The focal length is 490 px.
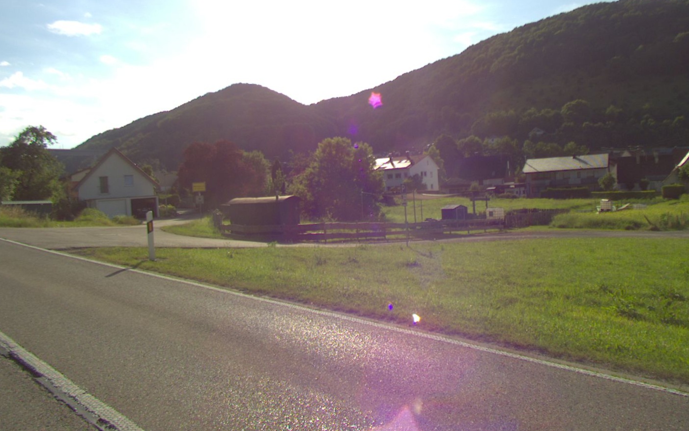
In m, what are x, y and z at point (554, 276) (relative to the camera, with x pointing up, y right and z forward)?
(-1.33, 4.74, 10.95)

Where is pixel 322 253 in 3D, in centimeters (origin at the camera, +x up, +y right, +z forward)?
(-120, -72, 1635)

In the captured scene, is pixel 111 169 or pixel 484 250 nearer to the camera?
pixel 484 250

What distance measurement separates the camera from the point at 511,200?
250 ft

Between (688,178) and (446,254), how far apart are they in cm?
7842

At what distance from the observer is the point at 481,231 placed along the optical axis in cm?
3511

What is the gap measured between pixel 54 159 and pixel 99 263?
4421 centimetres

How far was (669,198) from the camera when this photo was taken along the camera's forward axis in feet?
218

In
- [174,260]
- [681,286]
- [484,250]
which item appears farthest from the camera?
[484,250]

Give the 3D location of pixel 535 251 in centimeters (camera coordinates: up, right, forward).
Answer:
(-133, 730, 1852)

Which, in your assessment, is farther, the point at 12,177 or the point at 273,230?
the point at 12,177

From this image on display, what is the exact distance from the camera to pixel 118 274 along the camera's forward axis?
938 centimetres

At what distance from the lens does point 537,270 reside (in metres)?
12.1

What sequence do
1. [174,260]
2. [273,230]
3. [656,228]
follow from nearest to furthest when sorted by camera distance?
[174,260], [273,230], [656,228]

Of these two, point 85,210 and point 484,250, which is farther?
point 85,210

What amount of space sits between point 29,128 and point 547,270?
47505 mm

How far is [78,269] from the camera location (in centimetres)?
1016

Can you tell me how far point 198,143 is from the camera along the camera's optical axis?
225 feet

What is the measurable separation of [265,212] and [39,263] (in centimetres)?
1402

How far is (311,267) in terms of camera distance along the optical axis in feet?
44.9

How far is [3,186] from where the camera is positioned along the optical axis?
128ft

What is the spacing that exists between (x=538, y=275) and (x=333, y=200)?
38.6 meters

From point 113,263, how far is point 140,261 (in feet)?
2.08
